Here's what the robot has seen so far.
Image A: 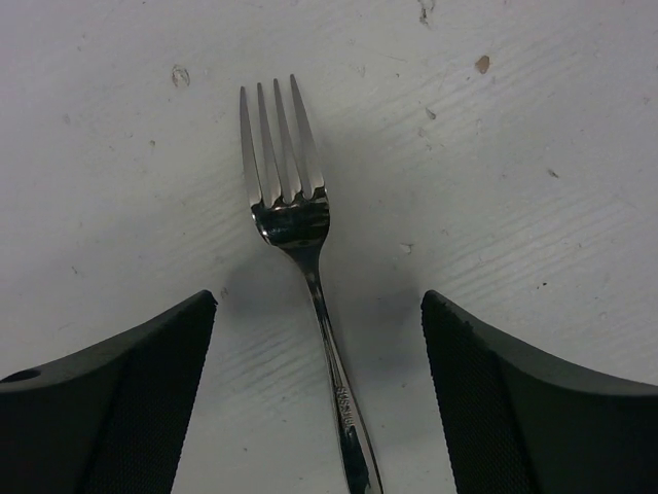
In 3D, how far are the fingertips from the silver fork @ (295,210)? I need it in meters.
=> About 0.040 m straight-line.
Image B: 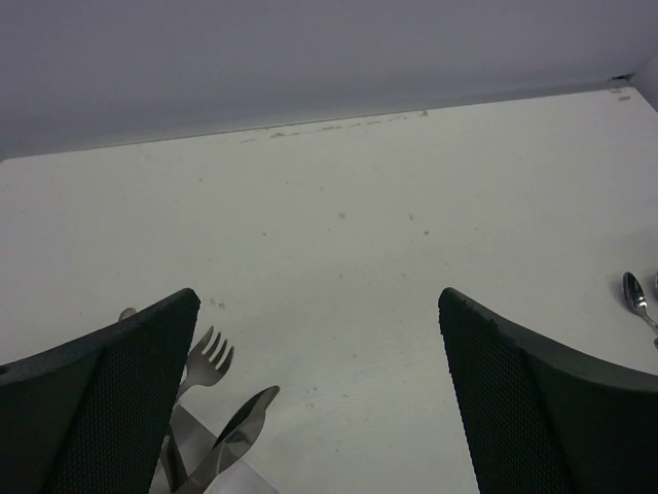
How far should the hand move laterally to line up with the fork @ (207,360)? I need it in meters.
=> Approximately 0.073 m to the left.
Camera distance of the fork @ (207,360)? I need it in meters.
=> Around 0.255 m.
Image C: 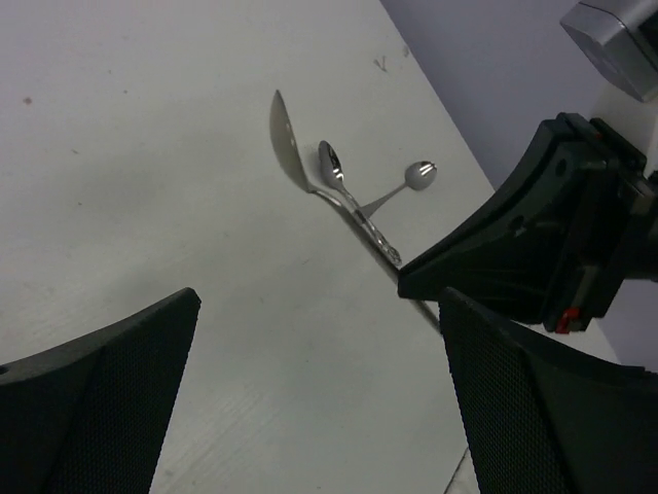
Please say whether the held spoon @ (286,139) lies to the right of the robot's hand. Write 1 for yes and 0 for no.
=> 0
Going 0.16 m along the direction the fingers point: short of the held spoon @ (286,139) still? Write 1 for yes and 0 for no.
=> 1
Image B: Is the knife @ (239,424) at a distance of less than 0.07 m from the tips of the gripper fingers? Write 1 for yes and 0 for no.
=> 0
